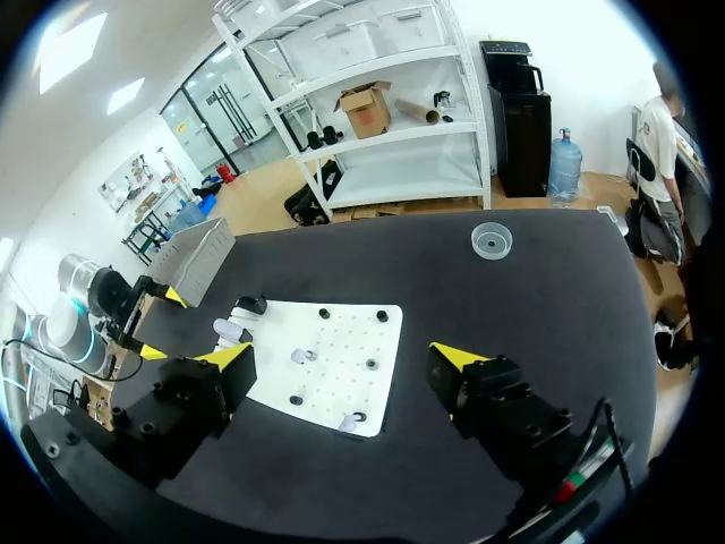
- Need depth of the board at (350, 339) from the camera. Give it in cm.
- Around 28 cm.
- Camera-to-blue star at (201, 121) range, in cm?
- I don't see the blue star anywhere in the frame.
